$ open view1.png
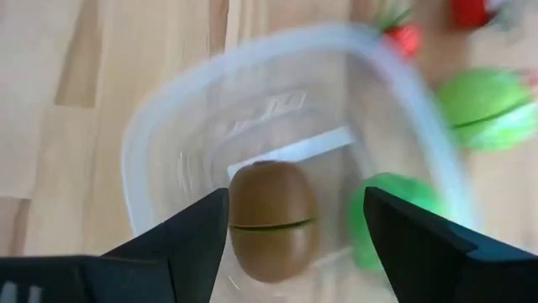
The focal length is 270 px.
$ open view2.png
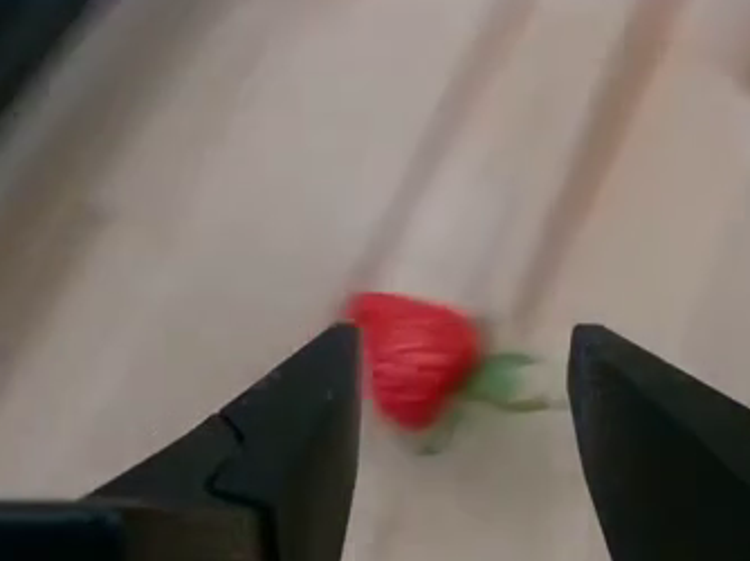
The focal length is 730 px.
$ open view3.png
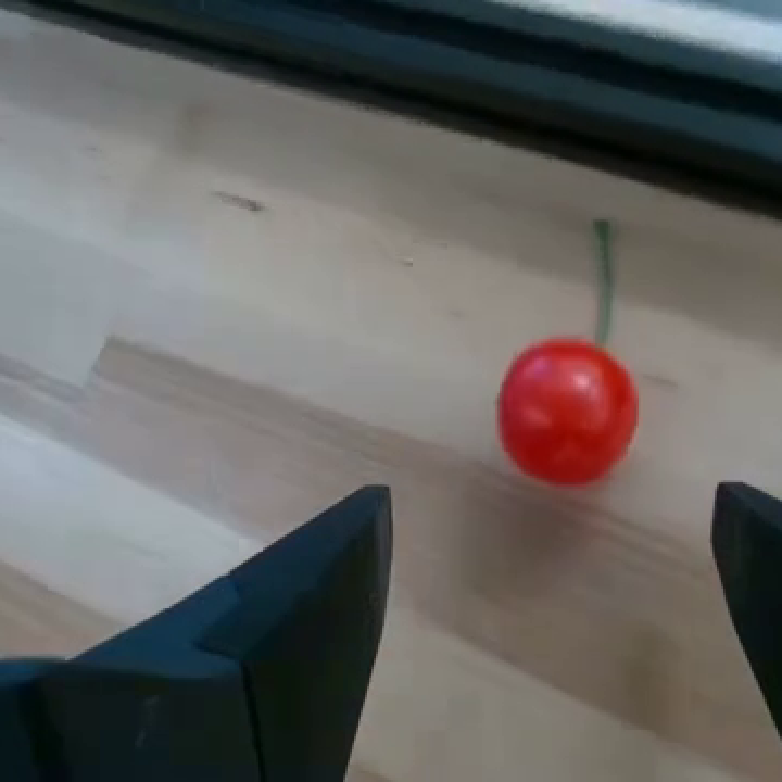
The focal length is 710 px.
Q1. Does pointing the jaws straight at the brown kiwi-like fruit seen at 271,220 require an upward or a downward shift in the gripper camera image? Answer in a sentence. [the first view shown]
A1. For the fingers to point right at the brown kiwi-like fruit seen at 271,220, the wrist-cam view says move down.

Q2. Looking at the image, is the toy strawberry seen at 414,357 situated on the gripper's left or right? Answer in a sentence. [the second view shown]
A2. Relative to the gripper, the toy strawberry seen at 414,357 is on the left.

